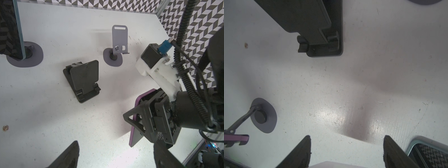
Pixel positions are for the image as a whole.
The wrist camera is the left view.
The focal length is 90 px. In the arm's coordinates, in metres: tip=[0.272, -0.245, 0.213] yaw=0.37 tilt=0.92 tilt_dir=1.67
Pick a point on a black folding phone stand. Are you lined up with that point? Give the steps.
Black folding phone stand: pixel (84, 81)
Where the gripper would land if lowered vertically: (90, 139)
Offset right in the picture ~ -0.035 m
Offset up in the picture ~ 0.129 m
Picture right, in the arm's axes = (cos(yaw), sin(yaw)) = (cos(0.37), sin(0.37)) = (0.932, 0.362)
Picture up, in the arm's axes = (-sin(yaw), cos(yaw)) = (-0.362, 0.932)
Move = offset right * picture right + offset up * picture up = -0.035 * (0.932, 0.362) + 0.129 * (-0.362, 0.932) = (-0.079, 0.108) m
Target = tip + move = (0.272, -0.245) + (-0.079, 0.108) = (0.193, -0.137) m
Length of the move = sqrt((-0.079)**2 + 0.108**2) = 0.134 m
Lined up (within 0.02 m)? 0.134 >= 0.02, so no
